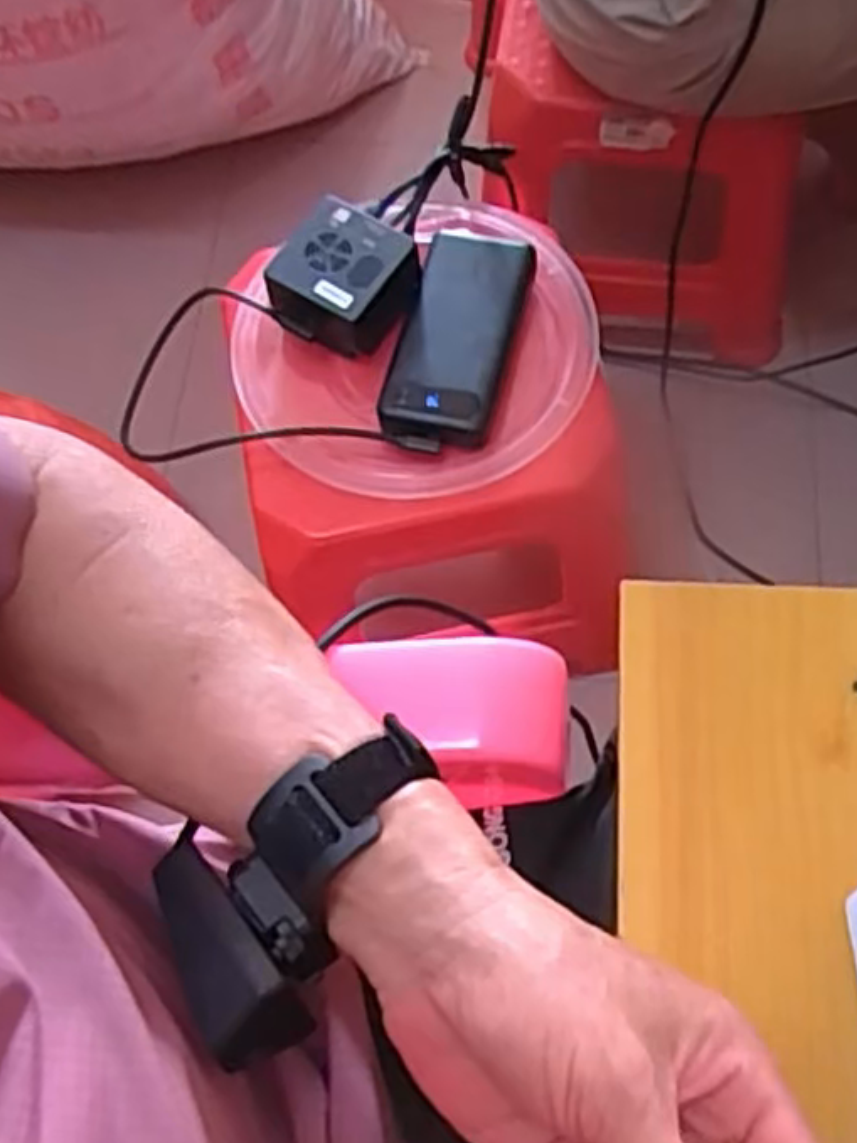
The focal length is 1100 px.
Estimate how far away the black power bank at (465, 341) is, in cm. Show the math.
Opposite edges: (490, 237), (423, 452)
True size ≈ 14.9 cm
Apparent size = √((490 − 423)² + (452 − 237)²) = 225 px
Depth = focal length × true size / apparent size = 1100 × 14.9 / 225 = 72.8 cm
